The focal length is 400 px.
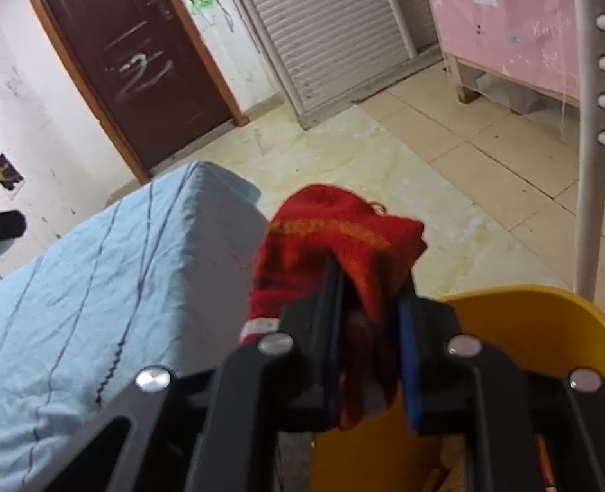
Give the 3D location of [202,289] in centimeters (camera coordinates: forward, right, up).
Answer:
(28.6, -7.4, -3.3)

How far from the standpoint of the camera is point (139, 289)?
0.928 feet

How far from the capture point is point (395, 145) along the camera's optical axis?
1.622 metres

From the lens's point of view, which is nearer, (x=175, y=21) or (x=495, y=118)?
(x=495, y=118)

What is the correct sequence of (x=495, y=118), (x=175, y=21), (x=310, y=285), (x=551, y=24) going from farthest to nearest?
1. (x=175, y=21)
2. (x=495, y=118)
3. (x=551, y=24)
4. (x=310, y=285)

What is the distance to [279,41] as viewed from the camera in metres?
1.797

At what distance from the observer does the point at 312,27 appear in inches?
70.41

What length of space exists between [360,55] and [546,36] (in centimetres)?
119.7

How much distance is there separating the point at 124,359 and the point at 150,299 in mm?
50

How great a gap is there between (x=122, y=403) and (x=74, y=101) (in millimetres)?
2822

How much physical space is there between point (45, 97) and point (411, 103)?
2.364 meters

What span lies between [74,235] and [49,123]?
2424mm

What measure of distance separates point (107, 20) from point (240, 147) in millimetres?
1265

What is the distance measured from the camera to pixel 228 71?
240.7cm

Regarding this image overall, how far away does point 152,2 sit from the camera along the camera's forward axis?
81.10 inches

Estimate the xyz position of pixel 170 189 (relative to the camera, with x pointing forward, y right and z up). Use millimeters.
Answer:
(384, -135, 53)

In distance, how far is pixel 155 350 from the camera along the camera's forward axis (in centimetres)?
22.9

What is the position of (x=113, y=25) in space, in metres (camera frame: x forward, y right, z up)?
(2.081, -1.303, 1.341)

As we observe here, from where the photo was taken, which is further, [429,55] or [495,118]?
[429,55]

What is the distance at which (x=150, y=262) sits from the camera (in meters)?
0.297

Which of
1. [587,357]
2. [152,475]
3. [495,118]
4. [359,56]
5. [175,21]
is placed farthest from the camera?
[175,21]

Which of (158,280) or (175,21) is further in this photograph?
(175,21)

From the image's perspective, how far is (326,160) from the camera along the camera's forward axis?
1.790 m
